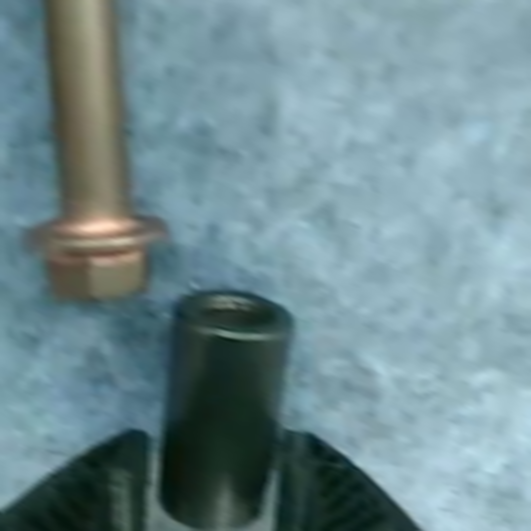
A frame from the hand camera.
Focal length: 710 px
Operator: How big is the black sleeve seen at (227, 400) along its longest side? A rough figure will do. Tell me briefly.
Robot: It measures roughly 4 cm.
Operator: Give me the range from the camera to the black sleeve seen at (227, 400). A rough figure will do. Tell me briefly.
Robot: Roughly 10 cm.
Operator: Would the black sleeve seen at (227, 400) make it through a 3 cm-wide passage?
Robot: yes
